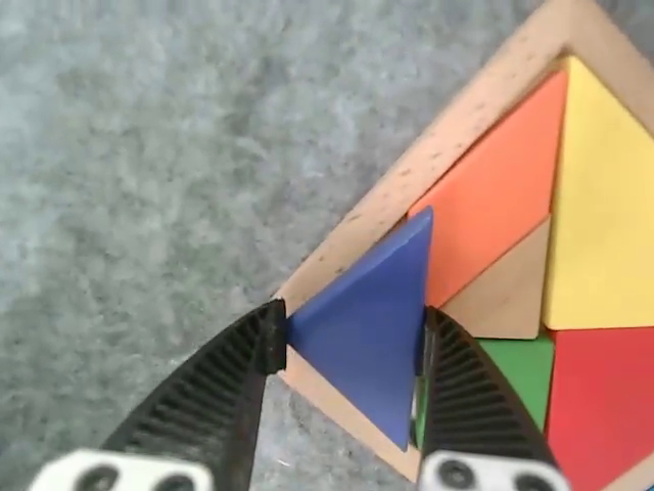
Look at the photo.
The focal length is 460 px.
**Question:** Tell me how far into the scene the wooden tray at (481,102) sits, measured from the camera. (in inches)
**Answer:** 4.5

**Question:** Find the distance between the blue triangle at (369,297) and the camera. (in inches)
**Answer:** 4.6

**Question:** I'm trying to tell which is farther from the camera, the spot at (186,329) or the spot at (515,186).
**Answer:** spot at (186,329)

**Question:** How far would I have to move to get from the blue triangle at (369,297) to the wooden tray at (481,102) in a straight line? (in inches)
**Answer:** 2.2

**Question:** the depth at the spot at (606,230)? (in inches)
**Answer:** 4.7

**Question:** between the spot at (515,75) and the spot at (134,276) which is further from camera
**Answer:** spot at (134,276)

**Question:** Depth estimate for the spot at (468,58), please. (in inches)
**Answer:** 4.8

**Question:** From where this photo was taken, how far away is the spot at (480,328)? (in inches)
**Answer:** 5.0

